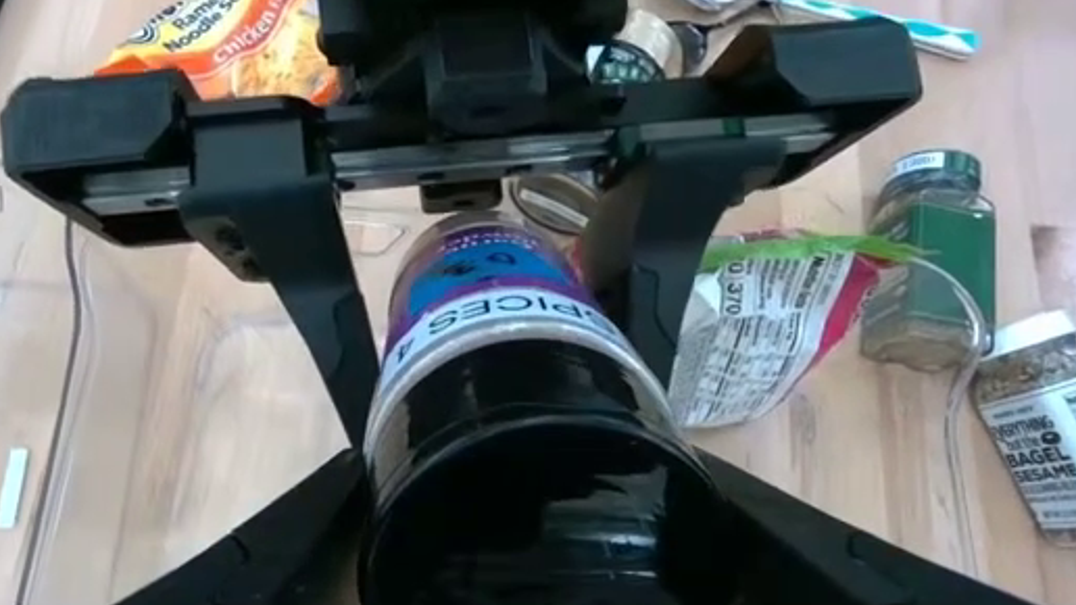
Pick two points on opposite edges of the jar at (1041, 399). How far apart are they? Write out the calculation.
Real size ≈ 10.3 cm
Opposite edges: (1041, 316), (1041, 528)
Apparent size = 528 − 316 = 212 px
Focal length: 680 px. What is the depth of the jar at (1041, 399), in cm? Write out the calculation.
Depth = focal length × real size / apparent size = 680 × 10.3 / 212 = 33.0 cm
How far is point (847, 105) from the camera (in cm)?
13.1
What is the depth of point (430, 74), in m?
0.123
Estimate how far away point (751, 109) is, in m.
0.139
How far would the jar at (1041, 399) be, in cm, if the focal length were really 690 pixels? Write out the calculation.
Depth = focal length × real size / apparent size = 690 × 10.3 / 212 = 33.5 cm
